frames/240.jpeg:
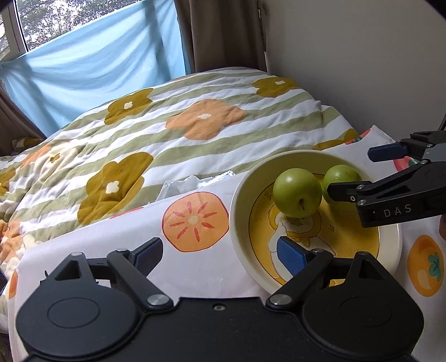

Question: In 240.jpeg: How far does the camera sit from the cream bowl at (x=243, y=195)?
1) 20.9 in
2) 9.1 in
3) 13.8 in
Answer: 2

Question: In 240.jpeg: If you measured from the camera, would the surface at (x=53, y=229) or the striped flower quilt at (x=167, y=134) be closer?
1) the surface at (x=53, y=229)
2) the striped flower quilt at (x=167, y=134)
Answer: 1

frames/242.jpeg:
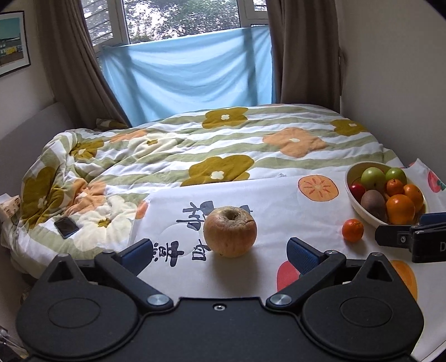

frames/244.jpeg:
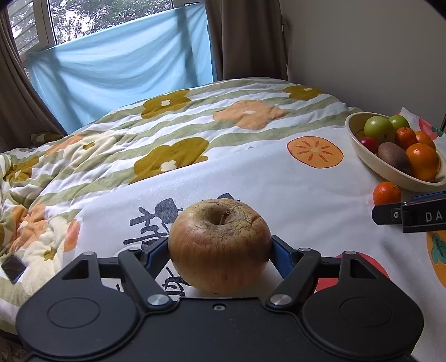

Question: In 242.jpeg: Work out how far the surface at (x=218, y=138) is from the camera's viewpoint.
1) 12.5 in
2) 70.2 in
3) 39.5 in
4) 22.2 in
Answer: 3

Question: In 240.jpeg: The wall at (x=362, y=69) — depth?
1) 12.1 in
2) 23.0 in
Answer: 2

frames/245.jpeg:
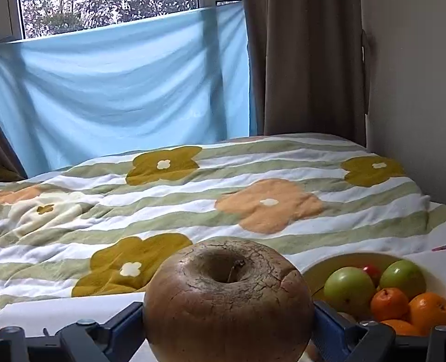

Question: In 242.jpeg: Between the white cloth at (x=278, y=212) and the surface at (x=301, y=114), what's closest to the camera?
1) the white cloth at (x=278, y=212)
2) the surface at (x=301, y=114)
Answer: 1

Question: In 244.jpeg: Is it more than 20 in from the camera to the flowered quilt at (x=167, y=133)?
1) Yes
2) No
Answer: 1

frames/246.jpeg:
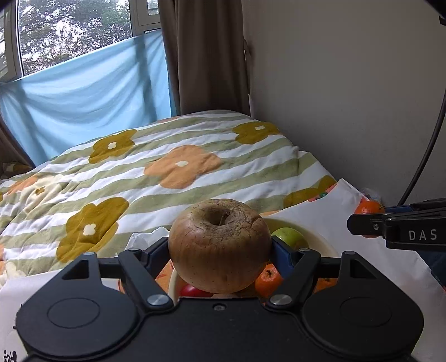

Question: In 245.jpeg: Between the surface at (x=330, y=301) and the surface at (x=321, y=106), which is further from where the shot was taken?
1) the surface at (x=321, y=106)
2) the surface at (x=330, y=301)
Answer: 1

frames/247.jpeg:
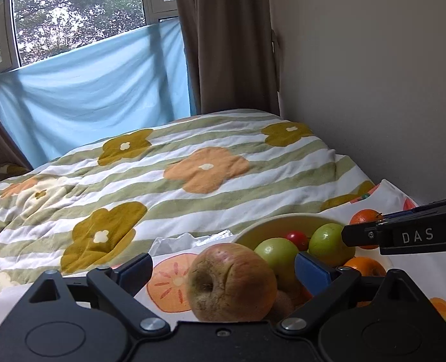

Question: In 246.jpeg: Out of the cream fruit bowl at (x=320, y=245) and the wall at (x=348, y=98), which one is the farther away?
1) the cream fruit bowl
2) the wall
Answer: 2

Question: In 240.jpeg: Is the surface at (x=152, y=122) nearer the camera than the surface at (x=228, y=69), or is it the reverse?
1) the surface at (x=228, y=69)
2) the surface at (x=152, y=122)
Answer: 2

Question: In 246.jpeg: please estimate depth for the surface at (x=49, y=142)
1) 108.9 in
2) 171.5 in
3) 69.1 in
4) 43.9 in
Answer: 4

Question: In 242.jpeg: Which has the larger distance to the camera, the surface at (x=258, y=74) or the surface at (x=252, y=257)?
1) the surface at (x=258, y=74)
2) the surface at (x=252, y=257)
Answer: 1

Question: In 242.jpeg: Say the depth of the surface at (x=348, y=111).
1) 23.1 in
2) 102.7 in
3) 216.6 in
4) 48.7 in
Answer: 4

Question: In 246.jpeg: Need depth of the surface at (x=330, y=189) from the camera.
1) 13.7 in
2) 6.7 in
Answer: 1

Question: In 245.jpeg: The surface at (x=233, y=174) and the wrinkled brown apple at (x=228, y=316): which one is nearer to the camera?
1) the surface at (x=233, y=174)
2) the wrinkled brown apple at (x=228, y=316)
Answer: 2

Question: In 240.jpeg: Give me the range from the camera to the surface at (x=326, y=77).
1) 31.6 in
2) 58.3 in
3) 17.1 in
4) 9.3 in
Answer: 1

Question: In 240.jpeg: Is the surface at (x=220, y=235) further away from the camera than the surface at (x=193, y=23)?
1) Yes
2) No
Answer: 2

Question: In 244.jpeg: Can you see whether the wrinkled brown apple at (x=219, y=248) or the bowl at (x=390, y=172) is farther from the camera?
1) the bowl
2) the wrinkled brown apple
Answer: 1

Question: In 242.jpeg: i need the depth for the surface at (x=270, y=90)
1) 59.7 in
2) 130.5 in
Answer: 1

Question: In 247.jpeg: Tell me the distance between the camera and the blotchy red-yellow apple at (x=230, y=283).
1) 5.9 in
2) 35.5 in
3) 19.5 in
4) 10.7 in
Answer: 1

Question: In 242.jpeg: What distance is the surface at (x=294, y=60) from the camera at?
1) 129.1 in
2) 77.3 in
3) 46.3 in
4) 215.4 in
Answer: 3

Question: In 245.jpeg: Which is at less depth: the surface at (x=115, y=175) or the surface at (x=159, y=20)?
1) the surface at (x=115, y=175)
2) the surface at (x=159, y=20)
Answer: 1

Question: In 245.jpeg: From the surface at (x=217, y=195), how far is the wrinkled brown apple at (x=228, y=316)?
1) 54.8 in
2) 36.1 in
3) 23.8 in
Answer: 2

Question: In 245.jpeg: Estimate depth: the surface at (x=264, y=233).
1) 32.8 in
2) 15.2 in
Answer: 1

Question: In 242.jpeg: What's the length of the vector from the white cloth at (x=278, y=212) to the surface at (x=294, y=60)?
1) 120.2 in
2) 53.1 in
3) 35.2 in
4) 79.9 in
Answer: 2

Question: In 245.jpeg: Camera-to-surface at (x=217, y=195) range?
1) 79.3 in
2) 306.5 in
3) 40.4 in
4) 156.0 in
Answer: 3

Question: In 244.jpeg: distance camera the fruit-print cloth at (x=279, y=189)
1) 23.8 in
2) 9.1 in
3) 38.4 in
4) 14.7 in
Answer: 2

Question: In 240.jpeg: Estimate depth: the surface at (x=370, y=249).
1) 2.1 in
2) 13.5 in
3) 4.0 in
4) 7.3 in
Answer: 4

